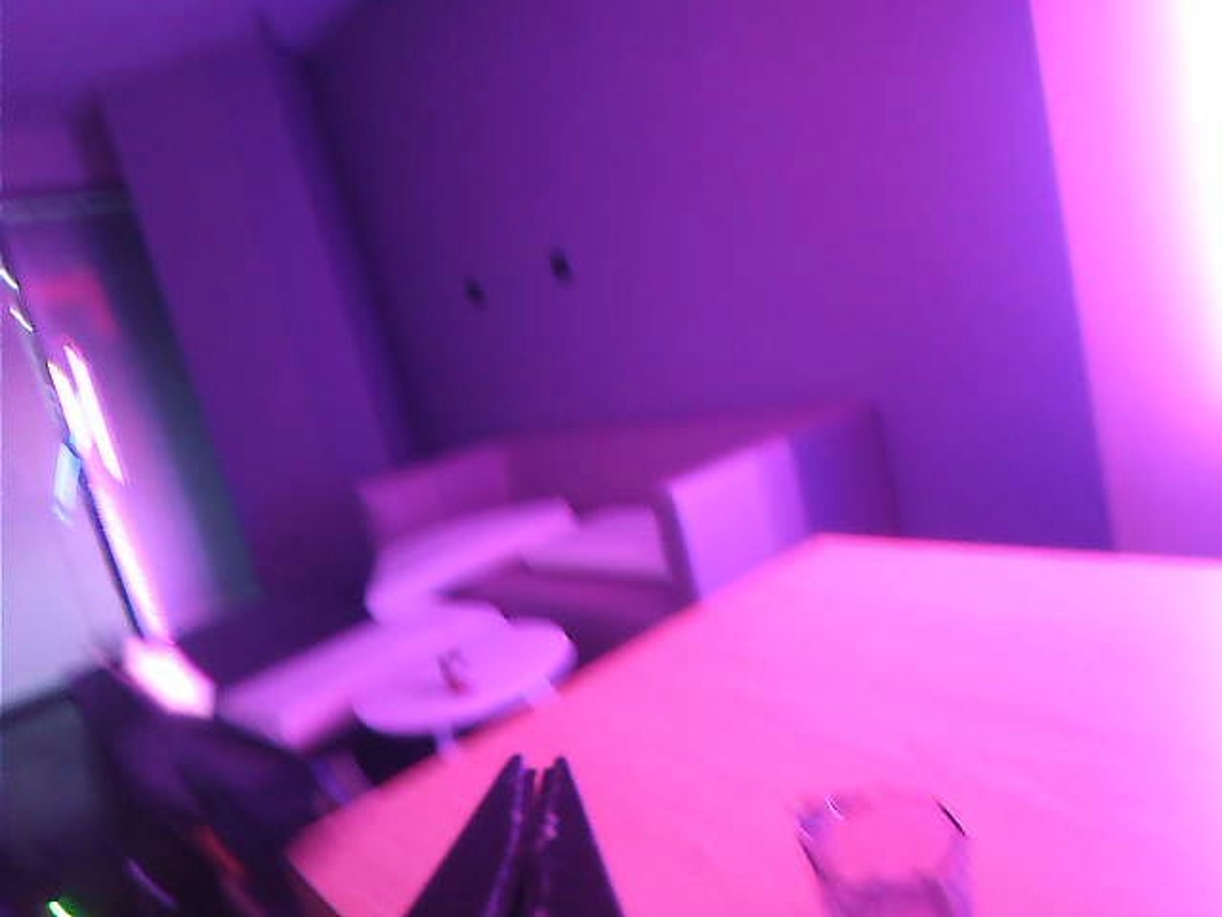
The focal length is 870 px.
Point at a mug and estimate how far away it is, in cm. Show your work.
Location: (884, 853)
Edges: (804, 853), (967, 853)
Size in the image = 967 − 804 = 163 px
Real size ≈ 8.2 cm
Depth = focal length × real size ÷ size in the image = 870 × 8.2 ÷ 163 = 43.8 cm
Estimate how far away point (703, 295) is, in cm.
243.6
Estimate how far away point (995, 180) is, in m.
1.782
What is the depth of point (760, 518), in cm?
204.8
